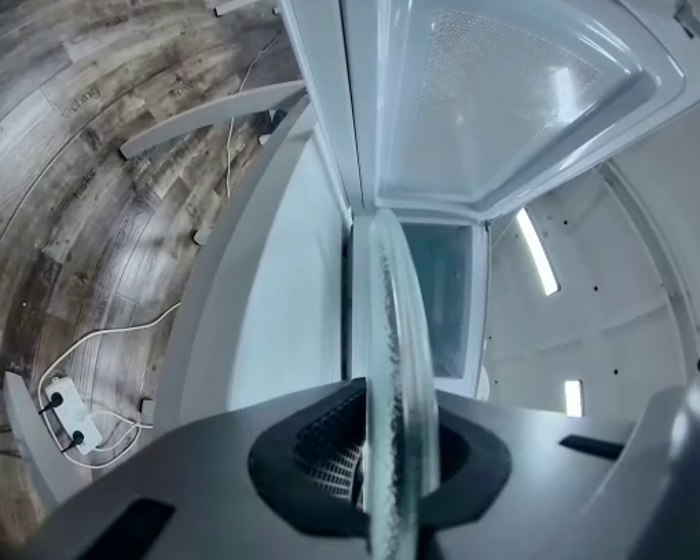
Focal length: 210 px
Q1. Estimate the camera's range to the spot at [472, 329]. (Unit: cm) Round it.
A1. 31 cm

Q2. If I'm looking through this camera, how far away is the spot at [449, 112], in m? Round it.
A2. 0.11 m

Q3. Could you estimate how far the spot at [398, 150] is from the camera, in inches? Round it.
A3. 7 in

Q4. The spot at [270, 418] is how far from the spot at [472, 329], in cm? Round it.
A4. 34 cm

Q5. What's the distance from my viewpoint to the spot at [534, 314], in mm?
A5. 2632 mm

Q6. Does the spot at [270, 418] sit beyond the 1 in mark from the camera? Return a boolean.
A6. true

